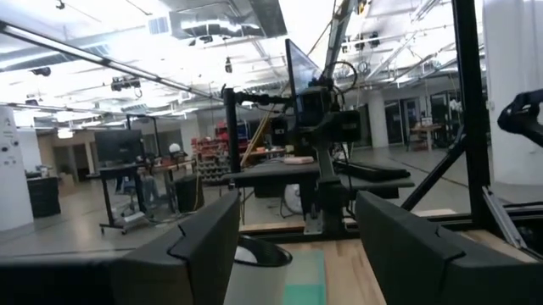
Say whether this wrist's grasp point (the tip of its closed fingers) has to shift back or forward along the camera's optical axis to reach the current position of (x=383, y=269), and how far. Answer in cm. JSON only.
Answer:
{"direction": "back", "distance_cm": 2.5}

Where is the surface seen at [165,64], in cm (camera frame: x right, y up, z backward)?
(-176.0, 147.4, -445.8)

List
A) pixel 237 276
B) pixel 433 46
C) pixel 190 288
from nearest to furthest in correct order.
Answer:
pixel 190 288
pixel 237 276
pixel 433 46

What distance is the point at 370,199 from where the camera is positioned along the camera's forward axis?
0.312 ft

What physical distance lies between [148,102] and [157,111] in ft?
0.697

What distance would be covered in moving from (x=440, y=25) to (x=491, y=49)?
1359 mm

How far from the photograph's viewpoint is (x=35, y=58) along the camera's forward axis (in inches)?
147.81

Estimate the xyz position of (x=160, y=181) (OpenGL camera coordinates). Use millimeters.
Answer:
(-1732, -409, -4199)

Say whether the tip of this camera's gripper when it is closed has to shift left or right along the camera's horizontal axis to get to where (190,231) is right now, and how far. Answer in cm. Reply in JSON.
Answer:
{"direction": "left", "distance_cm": 3.1}

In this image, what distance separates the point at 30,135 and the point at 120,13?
2764 mm

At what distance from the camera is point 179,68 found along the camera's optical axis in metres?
4.557

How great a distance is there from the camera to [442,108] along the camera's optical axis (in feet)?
14.204

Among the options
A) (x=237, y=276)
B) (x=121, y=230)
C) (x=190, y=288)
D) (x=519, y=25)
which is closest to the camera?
(x=190, y=288)

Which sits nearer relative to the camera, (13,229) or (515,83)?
(515,83)

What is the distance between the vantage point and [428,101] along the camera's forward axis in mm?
4425

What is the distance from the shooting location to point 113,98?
15.786 ft

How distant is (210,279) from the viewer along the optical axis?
7.1 centimetres

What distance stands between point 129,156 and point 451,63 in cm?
501.4

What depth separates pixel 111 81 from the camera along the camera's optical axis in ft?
15.215

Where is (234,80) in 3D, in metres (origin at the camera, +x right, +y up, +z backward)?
(-0.681, 1.290, -4.770)

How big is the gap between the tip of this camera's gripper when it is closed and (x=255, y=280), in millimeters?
167

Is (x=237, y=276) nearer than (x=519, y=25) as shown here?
Yes

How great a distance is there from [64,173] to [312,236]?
217.11 inches

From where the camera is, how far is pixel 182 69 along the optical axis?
15.106 ft

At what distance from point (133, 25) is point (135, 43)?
0.857 feet

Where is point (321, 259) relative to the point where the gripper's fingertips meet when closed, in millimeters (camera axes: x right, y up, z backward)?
(105, -231, -546)

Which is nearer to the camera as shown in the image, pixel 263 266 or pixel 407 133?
pixel 263 266
